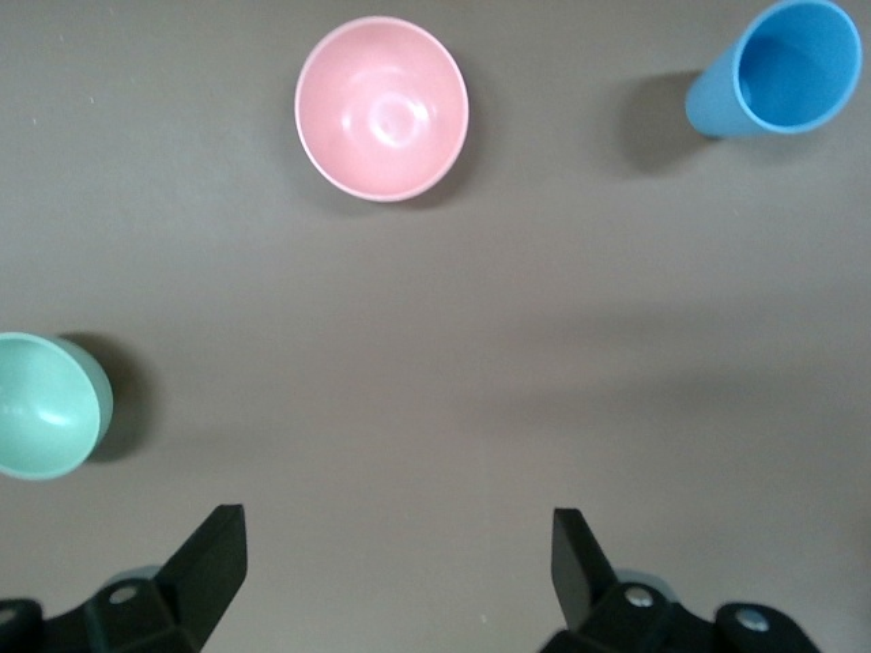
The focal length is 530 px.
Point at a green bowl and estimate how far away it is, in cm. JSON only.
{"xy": [56, 391], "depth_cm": 51.3}
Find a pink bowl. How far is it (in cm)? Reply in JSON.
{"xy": [383, 101], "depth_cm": 45.4}
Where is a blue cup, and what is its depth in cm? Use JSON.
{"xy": [787, 75], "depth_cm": 40.8}
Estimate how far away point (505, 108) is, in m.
0.46
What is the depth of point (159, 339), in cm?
51.1
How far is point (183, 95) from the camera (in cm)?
46.7
